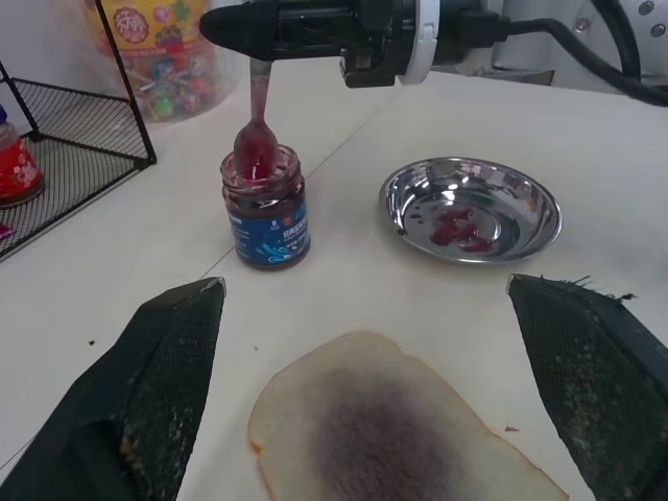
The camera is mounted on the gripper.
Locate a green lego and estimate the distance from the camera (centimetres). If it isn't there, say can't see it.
can't see it
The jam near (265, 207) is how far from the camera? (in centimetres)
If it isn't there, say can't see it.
27.1 centimetres
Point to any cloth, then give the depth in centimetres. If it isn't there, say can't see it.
can't see it
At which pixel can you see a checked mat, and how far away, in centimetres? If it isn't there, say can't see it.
can't see it
